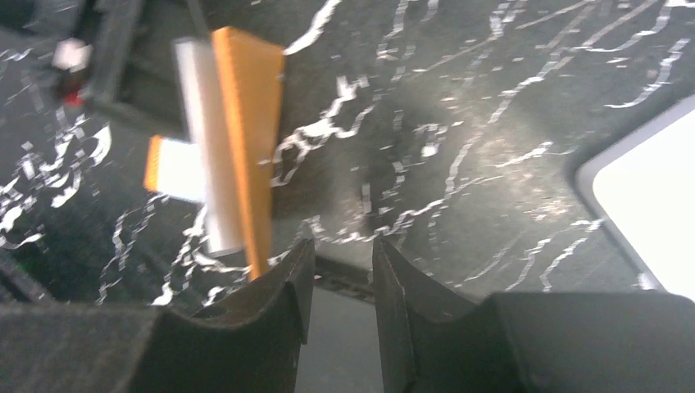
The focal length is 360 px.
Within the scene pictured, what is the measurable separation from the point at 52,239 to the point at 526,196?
331 millimetres

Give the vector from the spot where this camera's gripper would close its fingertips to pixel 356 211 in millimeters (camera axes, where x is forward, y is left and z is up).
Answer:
(61, -7, 12)

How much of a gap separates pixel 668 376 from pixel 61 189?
32.7 cm

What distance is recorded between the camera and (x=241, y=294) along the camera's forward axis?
0.087m

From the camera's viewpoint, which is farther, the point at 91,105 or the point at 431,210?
the point at 431,210

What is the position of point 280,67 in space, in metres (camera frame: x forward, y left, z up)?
(0.199, 0.038, 0.075)

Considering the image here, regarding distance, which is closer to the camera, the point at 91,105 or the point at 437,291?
the point at 437,291

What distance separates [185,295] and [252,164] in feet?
0.446

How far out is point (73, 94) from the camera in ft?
0.482

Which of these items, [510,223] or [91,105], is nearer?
[91,105]

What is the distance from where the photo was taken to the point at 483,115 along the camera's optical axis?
18.5cm

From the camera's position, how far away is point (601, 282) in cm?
18.9

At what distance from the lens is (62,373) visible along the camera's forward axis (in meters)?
0.030

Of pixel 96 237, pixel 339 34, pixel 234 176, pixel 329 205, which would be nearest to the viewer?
pixel 234 176

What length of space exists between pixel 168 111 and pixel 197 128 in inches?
0.67

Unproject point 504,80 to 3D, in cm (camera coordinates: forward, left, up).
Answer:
(17.9, -7.9, 6.1)

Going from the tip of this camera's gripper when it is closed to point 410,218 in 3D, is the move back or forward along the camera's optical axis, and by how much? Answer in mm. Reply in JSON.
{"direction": "forward", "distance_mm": 55}

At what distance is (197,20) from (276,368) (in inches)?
6.33

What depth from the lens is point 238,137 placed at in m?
0.147

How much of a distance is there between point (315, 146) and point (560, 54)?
134 millimetres

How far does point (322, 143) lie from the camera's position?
20.7 cm

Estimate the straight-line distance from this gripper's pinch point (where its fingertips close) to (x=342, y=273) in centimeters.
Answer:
7.5

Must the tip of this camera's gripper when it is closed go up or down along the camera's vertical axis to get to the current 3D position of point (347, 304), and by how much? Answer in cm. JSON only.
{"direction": "down", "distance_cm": 3.9}

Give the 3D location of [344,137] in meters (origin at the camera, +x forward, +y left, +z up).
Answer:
(0.203, 0.002, 0.036)

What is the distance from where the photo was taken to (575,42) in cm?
17.0

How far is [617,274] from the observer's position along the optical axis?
18.6 cm

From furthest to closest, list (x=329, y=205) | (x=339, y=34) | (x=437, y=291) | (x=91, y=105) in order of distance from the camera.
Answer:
(x=329, y=205) → (x=339, y=34) → (x=91, y=105) → (x=437, y=291)
